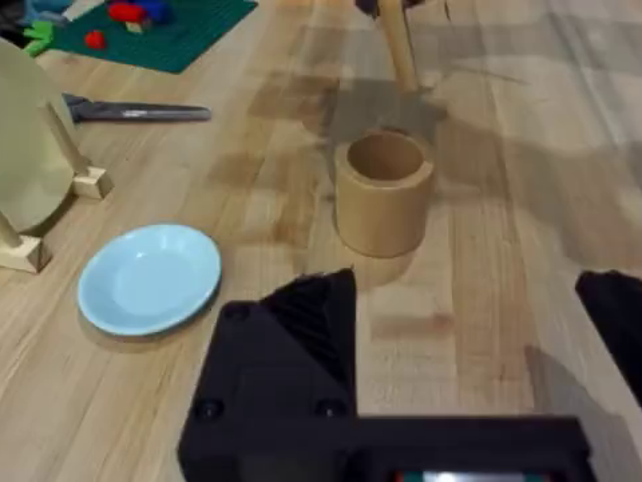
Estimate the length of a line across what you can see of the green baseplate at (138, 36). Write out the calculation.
True size ≈ 16.2 cm
Opposite edges: (55, 36), (221, 36)
Apparent size = 221 − 55 = 166 px
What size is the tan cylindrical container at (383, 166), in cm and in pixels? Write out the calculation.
True size ≈ 7.7 cm
Opposite edges: (384, 130), (384, 256)
Apparent size = 256 − 130 = 126 px
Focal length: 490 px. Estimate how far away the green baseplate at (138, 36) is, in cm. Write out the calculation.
Distance from the camera = focal length × true size ÷ apparent size = 490 × 16.2 ÷ 166 = 47.8 cm
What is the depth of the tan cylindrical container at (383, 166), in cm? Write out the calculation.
Distance from the camera = focal length × true size ÷ apparent size = 490 × 7.7 ÷ 126 = 29.9 cm
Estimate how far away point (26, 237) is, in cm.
28.8
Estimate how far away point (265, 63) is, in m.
0.461
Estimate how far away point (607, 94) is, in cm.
43.1
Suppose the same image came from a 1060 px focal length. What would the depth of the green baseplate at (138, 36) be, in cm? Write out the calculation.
Distance from the camera = focal length × true size ÷ apparent size = 1060 × 16.2 ÷ 166 = 103.4 cm
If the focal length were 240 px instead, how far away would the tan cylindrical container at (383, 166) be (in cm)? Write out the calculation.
Distance from the camera = focal length × true size ÷ apparent size = 240 × 7.7 ÷ 126 = 14.7 cm
